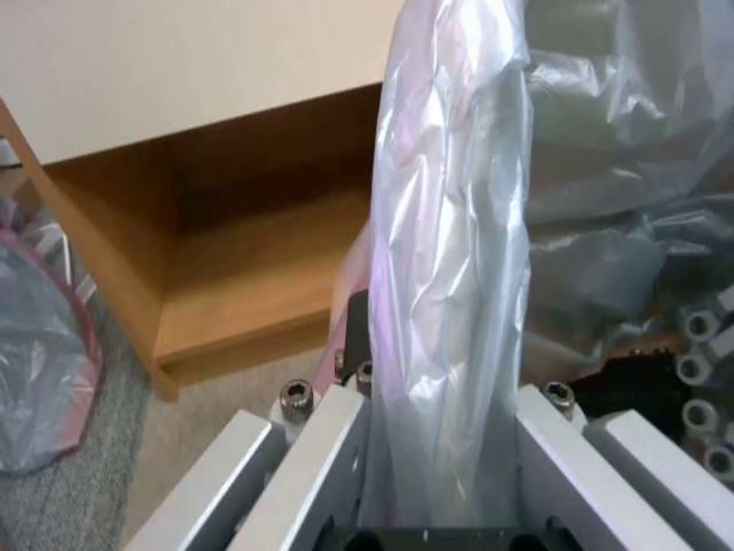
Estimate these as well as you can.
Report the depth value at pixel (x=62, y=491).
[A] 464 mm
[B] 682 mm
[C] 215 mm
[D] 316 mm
[A] 464 mm
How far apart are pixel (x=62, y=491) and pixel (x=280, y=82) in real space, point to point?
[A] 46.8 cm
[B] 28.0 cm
[A] 46.8 cm
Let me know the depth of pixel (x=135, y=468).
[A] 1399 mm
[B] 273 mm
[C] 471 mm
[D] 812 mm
[C] 471 mm
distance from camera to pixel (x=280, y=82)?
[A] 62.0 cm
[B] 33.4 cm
[B] 33.4 cm
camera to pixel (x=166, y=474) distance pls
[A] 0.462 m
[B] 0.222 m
[A] 0.462 m
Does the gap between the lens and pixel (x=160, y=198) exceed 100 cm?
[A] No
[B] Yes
[A] No
